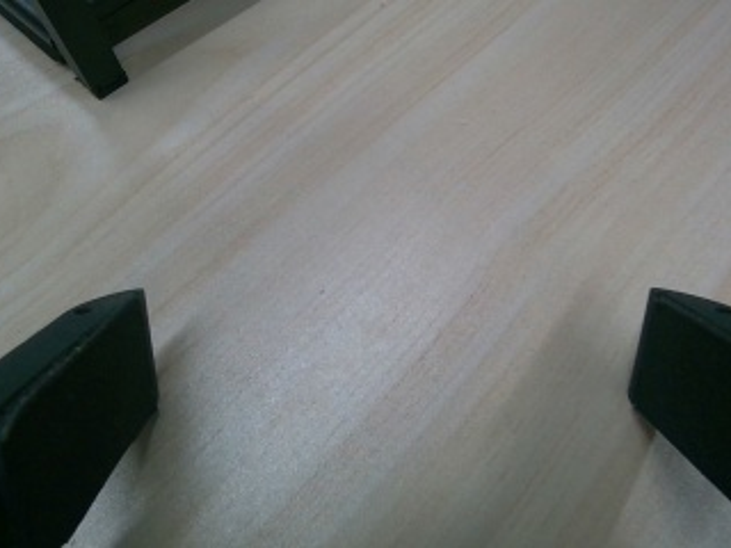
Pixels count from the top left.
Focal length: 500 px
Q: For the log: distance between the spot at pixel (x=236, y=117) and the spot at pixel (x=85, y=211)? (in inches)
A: 2.2 inches.
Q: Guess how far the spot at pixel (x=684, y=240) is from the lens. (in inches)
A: 5.7 inches.
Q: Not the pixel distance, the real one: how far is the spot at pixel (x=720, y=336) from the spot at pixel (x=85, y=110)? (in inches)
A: 7.4 inches.
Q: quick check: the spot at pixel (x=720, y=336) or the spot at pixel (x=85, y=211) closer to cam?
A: The spot at pixel (x=720, y=336).
